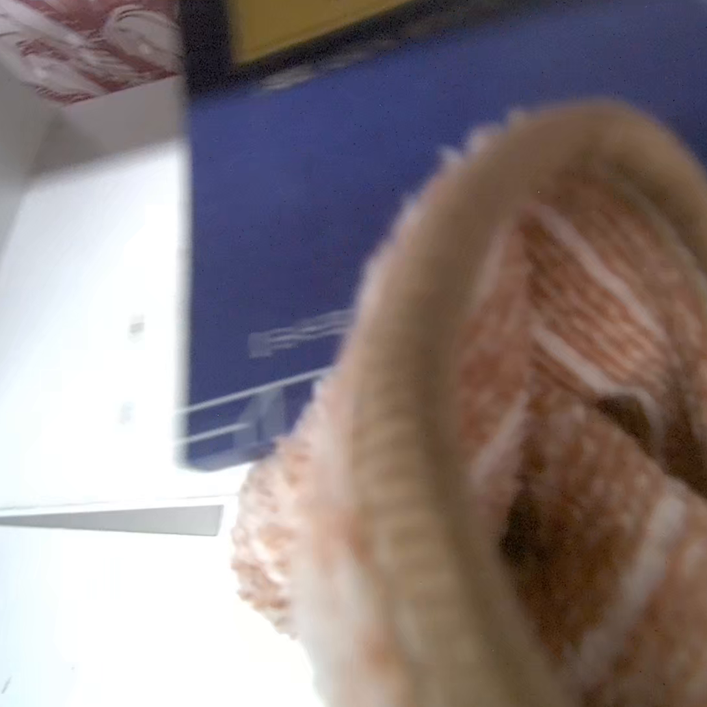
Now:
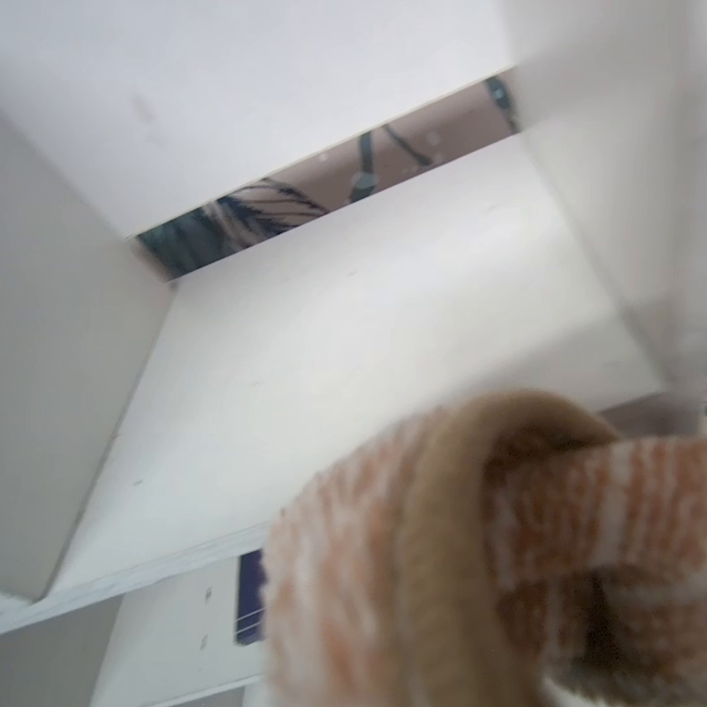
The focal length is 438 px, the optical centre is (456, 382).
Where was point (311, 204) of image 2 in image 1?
out of view
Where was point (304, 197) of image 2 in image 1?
out of view
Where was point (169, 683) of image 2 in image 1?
[63, 516]
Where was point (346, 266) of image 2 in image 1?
out of view
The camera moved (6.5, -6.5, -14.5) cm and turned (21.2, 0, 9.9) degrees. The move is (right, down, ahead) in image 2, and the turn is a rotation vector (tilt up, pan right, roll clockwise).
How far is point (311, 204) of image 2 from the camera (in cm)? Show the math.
Same point in image 1: out of view, so can't triangulate
Depth by eye ≈ 49.9 cm
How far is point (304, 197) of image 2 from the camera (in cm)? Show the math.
Same point in image 1: out of view, so can't triangulate
Depth by eye ≈ 49.3 cm
